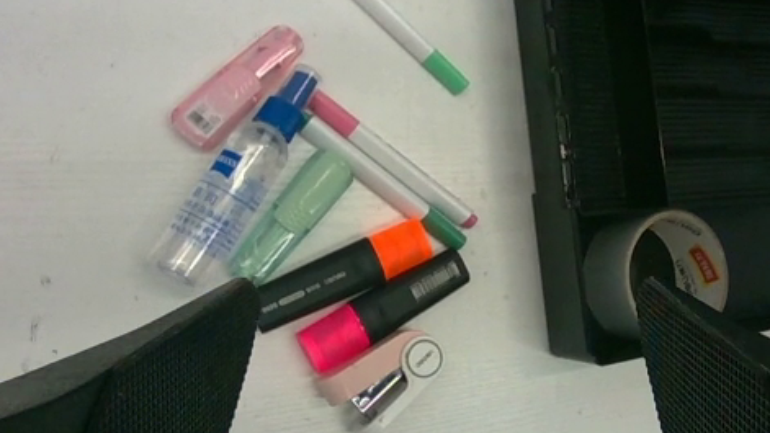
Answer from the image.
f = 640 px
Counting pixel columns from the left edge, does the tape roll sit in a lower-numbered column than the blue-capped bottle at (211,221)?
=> no
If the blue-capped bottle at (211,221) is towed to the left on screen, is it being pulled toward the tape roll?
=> no
